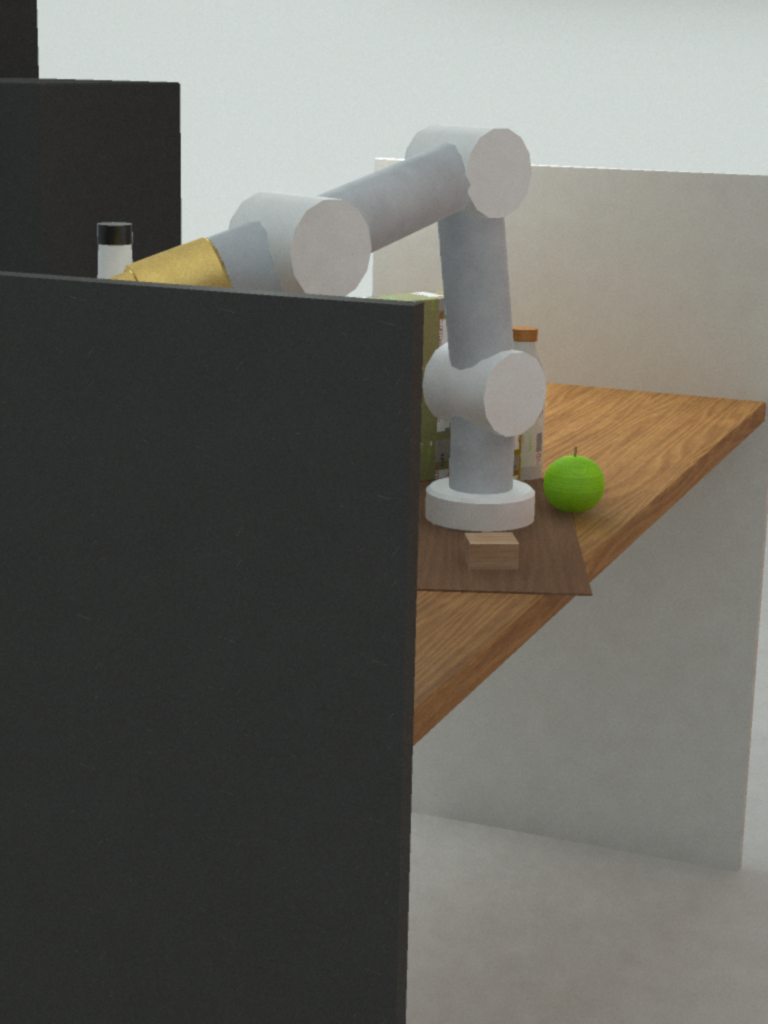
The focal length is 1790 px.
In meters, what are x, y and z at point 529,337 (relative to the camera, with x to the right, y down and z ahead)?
(0.157, -0.188, 1.932)

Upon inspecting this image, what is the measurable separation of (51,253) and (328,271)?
2176 millimetres

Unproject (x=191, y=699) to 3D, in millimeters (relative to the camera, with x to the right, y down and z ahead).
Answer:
(-137, 134, 1277)

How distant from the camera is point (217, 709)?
4.168ft

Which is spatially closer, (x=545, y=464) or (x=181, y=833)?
(x=181, y=833)

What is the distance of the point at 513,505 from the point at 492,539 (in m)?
0.116

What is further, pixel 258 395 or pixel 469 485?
pixel 469 485

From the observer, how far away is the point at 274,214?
143.9 cm

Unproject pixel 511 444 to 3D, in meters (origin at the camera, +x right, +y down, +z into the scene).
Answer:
(0.124, -0.066, 1.748)

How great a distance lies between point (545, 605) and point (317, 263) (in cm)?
35.8

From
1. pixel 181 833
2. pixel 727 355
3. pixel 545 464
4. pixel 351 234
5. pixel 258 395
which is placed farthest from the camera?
pixel 727 355

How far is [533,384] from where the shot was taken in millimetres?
1728

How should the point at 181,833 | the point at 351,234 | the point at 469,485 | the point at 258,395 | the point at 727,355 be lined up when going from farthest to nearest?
the point at 727,355 > the point at 469,485 > the point at 351,234 > the point at 181,833 > the point at 258,395

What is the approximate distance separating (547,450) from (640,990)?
71.3cm

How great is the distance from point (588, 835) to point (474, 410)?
3.856 ft

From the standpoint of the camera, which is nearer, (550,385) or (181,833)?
(181,833)

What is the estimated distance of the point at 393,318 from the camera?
3.784 ft

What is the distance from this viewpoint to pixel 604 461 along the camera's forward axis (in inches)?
81.45

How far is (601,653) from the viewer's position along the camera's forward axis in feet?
8.625

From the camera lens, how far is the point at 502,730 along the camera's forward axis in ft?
8.917

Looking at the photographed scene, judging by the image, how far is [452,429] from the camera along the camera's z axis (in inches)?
68.86

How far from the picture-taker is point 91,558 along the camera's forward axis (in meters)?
1.283

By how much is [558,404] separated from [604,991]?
766 millimetres
